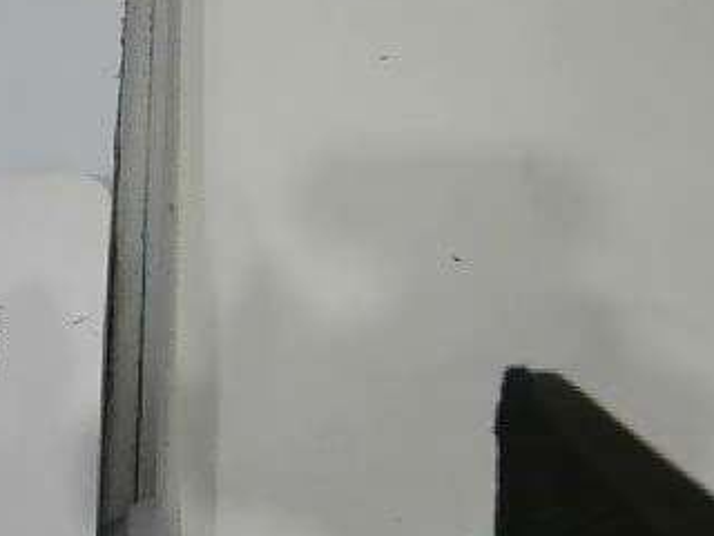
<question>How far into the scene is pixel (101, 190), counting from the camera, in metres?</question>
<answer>0.338 metres.</answer>
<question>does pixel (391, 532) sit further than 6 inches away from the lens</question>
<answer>Yes.</answer>
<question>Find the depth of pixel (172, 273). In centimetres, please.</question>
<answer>36.3 centimetres.</answer>
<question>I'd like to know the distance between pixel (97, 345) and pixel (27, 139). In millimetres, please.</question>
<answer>107 millimetres.</answer>
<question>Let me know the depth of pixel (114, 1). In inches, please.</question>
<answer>16.2 inches.</answer>
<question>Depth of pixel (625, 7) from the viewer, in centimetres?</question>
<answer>45.5 centimetres.</answer>
